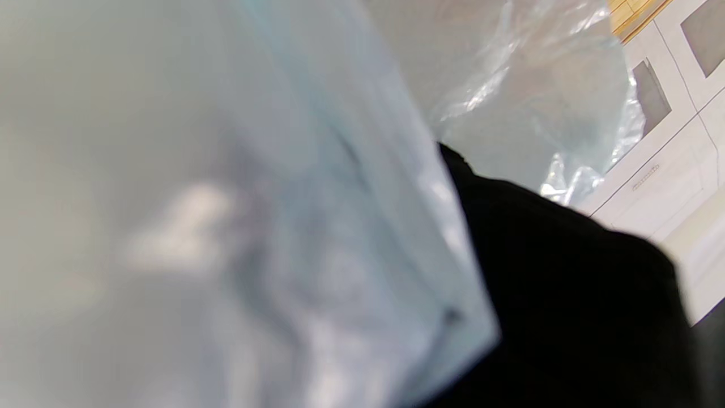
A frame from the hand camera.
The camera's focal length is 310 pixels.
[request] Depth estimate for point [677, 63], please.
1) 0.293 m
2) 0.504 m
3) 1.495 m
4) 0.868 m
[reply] 2) 0.504 m
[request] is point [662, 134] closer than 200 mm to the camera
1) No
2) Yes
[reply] 1) No
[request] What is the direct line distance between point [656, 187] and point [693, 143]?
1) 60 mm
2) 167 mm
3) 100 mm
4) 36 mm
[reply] 3) 100 mm
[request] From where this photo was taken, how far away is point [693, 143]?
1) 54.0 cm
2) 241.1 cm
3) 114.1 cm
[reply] 1) 54.0 cm
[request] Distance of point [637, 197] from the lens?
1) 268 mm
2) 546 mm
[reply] 2) 546 mm
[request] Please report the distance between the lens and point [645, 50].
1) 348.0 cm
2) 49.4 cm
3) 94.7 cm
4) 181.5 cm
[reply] 2) 49.4 cm
